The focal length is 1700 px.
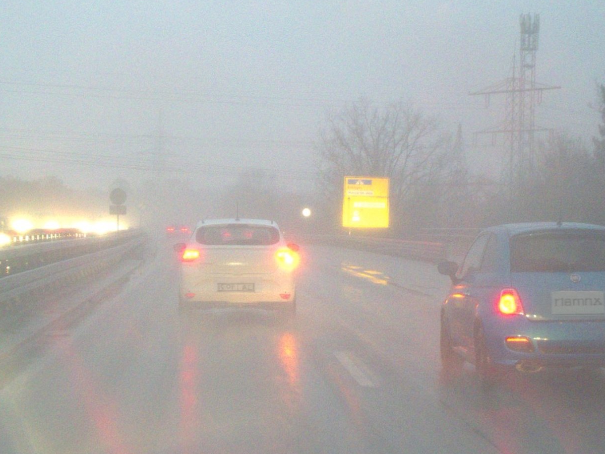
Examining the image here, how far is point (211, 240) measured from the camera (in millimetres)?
23355

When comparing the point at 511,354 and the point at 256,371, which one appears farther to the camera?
the point at 256,371

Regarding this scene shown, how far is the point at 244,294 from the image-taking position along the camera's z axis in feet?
76.7

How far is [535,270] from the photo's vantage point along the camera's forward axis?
1388 cm

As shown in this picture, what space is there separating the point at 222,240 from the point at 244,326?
1.21m

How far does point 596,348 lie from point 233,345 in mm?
10249

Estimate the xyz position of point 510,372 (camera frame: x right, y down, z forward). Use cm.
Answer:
(168, 117, 1378)

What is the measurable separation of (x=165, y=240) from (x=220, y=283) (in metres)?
0.96

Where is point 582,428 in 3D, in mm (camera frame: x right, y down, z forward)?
(2233, 1602, 13667)

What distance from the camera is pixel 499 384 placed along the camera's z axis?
541 inches

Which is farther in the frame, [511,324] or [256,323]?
[256,323]

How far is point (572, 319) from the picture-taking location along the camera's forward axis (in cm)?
1376

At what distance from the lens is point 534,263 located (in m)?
13.9

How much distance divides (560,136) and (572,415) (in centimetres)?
221

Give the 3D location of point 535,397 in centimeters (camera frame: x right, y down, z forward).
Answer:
(187, 136, 1372)

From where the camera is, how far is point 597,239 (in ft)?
45.5

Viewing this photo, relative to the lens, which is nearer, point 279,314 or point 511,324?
point 511,324

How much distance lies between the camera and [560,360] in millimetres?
13674

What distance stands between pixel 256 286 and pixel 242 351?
2.98 ft

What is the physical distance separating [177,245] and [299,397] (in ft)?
8.75

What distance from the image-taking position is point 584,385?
13694 millimetres
